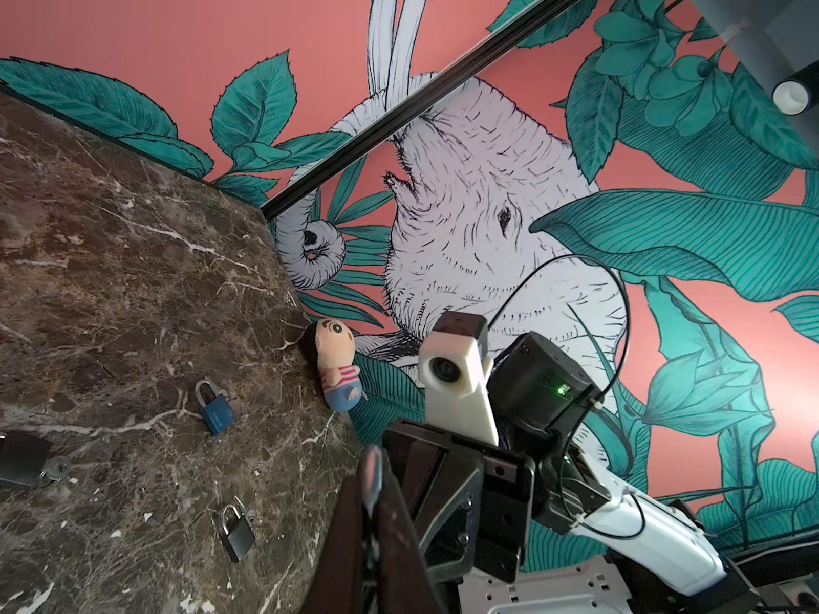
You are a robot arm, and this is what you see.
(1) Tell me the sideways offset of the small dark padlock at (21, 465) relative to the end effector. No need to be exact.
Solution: left 10 in
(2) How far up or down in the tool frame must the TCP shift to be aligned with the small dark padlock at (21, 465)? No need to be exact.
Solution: down 5 in
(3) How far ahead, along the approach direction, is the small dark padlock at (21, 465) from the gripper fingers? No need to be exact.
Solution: 4 in
